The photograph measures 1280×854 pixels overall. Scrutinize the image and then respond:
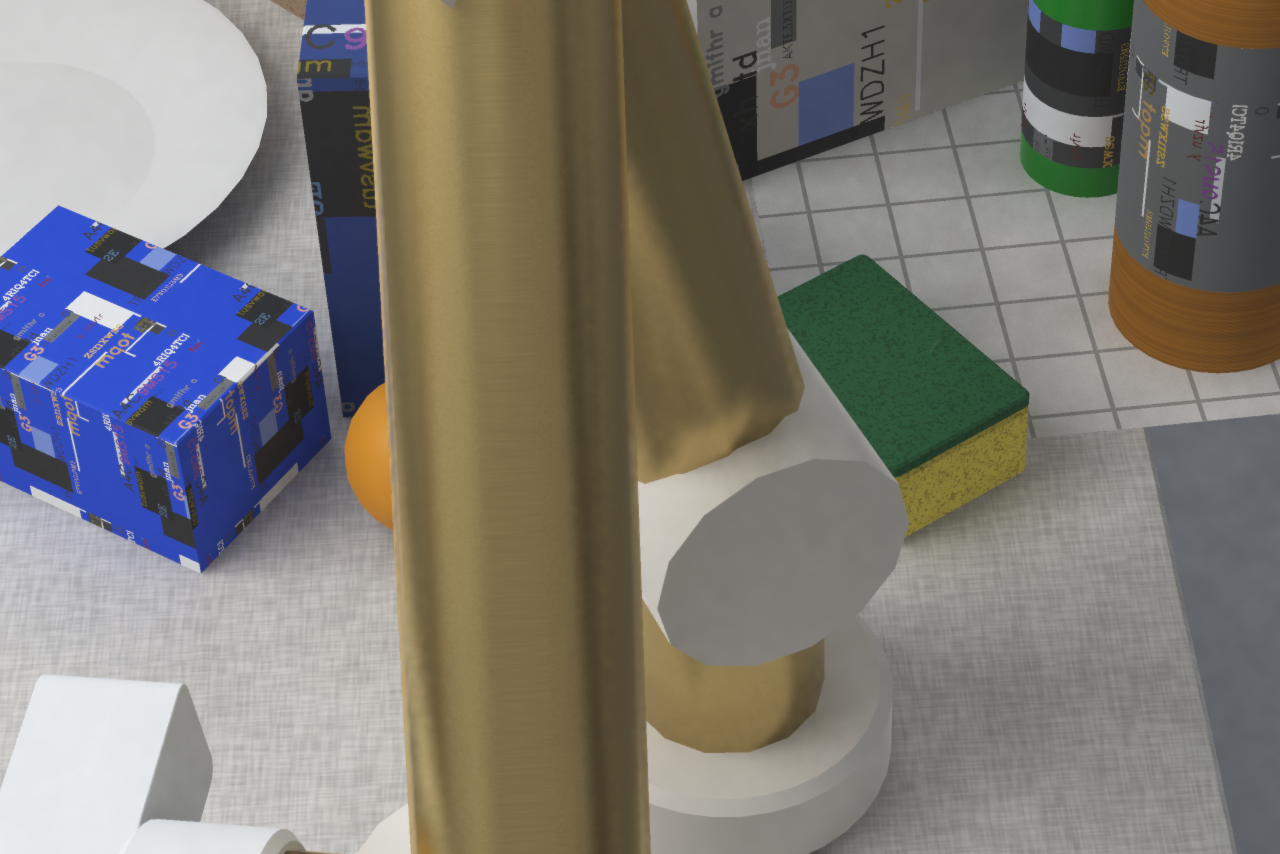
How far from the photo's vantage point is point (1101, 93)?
4.061 ft

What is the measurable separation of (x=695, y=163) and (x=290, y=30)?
1.771 ft

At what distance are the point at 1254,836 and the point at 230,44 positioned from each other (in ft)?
2.853

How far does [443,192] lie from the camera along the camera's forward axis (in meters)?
0.787

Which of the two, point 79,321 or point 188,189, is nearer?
point 79,321

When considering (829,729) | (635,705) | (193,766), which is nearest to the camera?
(635,705)

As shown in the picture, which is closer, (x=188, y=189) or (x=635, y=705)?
(x=635, y=705)

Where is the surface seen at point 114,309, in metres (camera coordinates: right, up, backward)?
(-0.186, 0.041, -1.150)

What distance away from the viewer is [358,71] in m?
1.090

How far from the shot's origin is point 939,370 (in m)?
1.150

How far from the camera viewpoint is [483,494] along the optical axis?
80.3cm

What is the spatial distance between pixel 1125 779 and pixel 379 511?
271mm

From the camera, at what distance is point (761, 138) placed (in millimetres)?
1277

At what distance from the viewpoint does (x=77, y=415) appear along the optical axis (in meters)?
1.124

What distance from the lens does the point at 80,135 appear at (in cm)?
131.8

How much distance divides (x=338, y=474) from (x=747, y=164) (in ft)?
0.721

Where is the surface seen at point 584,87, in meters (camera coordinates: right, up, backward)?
(-0.013, 0.082, -0.787)
